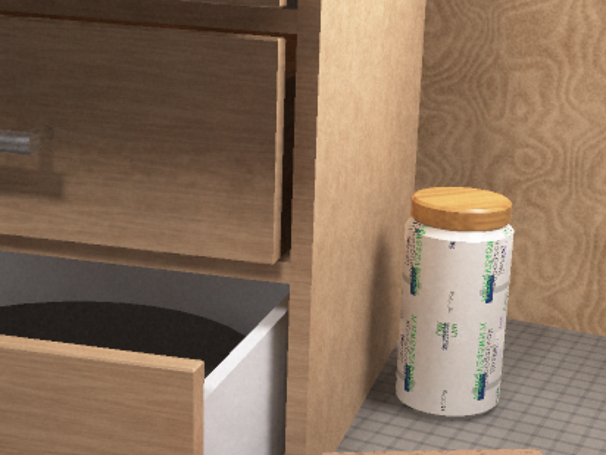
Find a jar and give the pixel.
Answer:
(453,302)

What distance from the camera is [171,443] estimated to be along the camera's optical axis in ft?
1.496

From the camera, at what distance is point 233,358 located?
20.21 inches

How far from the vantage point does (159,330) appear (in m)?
0.758

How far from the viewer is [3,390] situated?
1.551 ft

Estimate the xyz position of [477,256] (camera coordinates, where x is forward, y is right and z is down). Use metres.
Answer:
(0.655, 0.110, 0.019)

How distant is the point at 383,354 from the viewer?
0.771 metres

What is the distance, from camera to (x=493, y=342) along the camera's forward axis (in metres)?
0.679

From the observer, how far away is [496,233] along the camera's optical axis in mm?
661

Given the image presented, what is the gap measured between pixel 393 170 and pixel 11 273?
30.0 centimetres

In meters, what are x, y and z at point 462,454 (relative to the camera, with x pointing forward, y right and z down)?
(0.550, 0.084, 0.120)

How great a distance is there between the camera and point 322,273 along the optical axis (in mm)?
569
